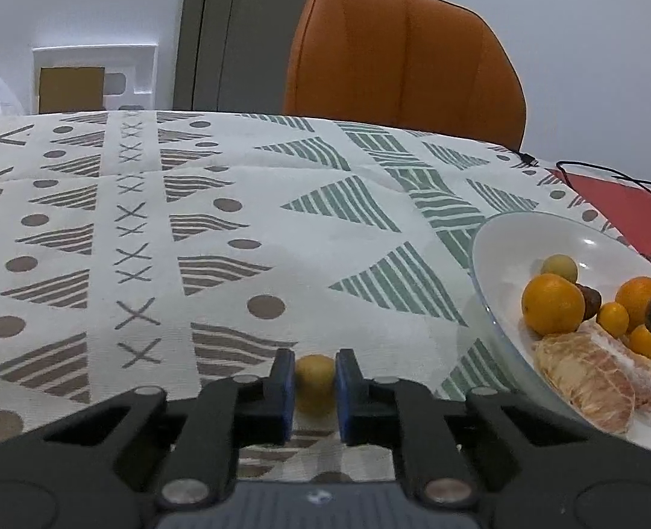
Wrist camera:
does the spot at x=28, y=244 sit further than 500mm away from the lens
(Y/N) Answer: N
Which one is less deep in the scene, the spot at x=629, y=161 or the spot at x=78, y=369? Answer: Going with the spot at x=78, y=369.
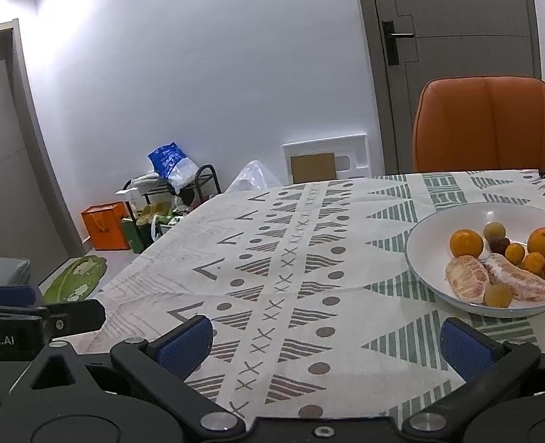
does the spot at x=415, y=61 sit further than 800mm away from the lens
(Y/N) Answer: Y
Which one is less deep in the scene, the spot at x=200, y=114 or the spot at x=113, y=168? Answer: Going with the spot at x=200, y=114.
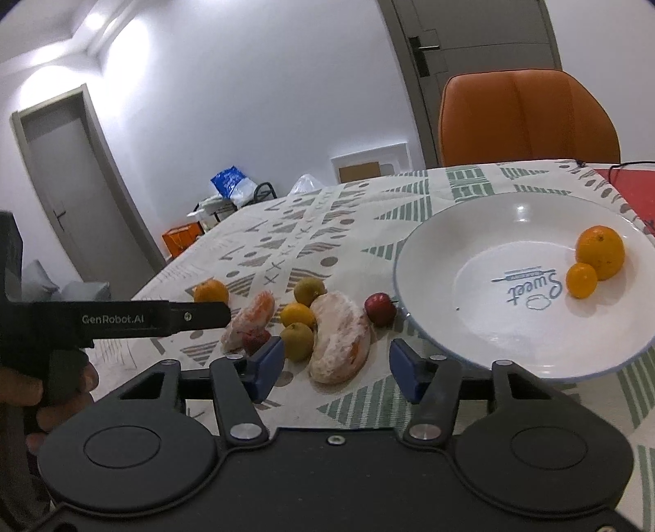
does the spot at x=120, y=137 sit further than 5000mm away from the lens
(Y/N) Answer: N
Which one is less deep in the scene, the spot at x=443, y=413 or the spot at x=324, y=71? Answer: Going with the spot at x=443, y=413.
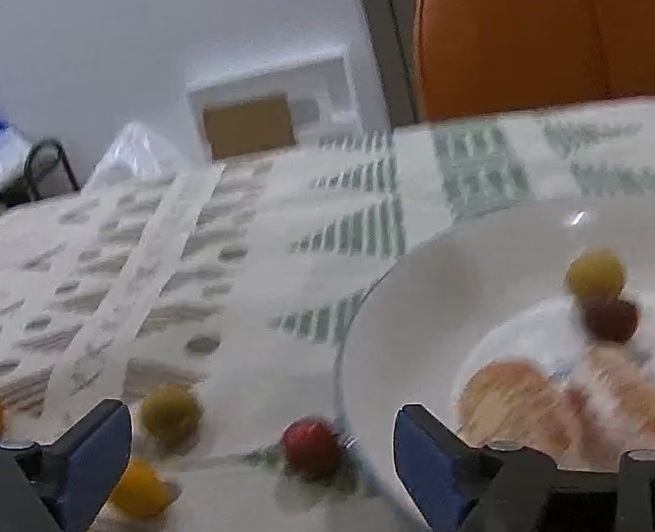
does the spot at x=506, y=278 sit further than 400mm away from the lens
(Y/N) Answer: N
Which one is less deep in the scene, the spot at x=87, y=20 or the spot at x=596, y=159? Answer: Going with the spot at x=596, y=159.
